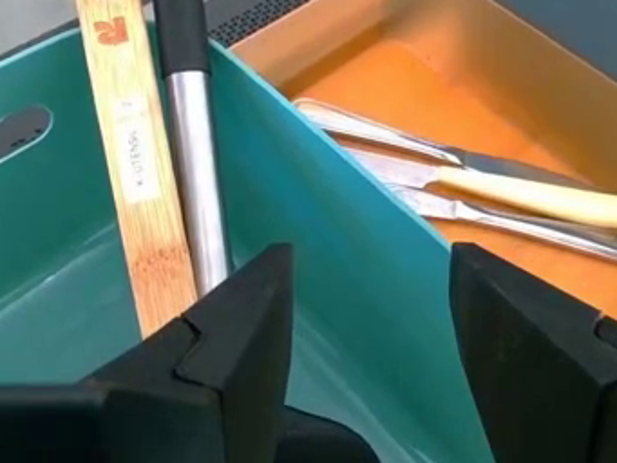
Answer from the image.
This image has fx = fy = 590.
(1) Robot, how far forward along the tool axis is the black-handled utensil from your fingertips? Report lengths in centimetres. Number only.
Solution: 12.5
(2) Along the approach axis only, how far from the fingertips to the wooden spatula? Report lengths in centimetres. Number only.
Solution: 10.1
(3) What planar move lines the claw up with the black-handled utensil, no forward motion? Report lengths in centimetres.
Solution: left 6.4, up 1.4
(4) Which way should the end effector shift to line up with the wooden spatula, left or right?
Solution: left
